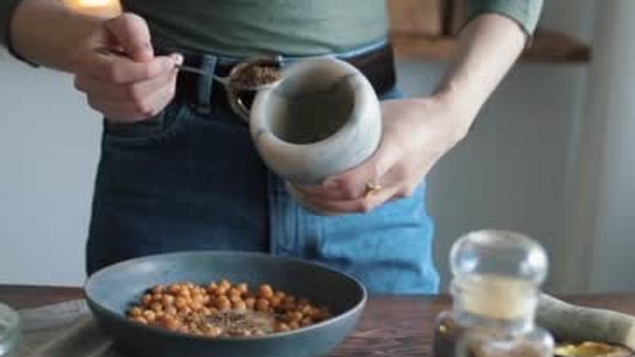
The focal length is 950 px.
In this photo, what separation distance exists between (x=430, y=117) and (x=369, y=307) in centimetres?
23

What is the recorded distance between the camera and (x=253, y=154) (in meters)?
1.08

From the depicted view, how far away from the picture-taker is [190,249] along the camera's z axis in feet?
3.61

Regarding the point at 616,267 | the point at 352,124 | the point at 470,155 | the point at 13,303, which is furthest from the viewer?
the point at 470,155

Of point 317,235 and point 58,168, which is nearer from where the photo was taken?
point 317,235

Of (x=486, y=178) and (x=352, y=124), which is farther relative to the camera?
(x=486, y=178)

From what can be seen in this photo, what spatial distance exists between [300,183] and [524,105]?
177 centimetres

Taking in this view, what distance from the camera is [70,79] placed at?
2.58 meters

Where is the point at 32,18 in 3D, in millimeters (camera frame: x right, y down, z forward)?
(-311, -175, 1012)

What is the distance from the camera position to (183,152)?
1082 millimetres

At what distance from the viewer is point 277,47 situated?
3.60 ft

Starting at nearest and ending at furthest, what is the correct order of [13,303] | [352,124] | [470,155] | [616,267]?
[352,124], [13,303], [616,267], [470,155]

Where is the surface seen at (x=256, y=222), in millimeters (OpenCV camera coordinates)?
(-70, 50, 1086)

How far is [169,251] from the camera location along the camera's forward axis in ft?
3.62

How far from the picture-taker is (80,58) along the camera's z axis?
0.91m

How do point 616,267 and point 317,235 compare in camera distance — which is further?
point 616,267

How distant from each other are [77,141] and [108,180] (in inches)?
59.5

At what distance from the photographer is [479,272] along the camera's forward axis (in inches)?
25.7

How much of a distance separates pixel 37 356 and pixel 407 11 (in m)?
1.68

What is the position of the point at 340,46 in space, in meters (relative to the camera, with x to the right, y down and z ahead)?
(0.03, -0.16, 1.13)

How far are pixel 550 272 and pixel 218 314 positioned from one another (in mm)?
1773

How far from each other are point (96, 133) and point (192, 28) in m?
1.57

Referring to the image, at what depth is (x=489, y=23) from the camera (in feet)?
3.69
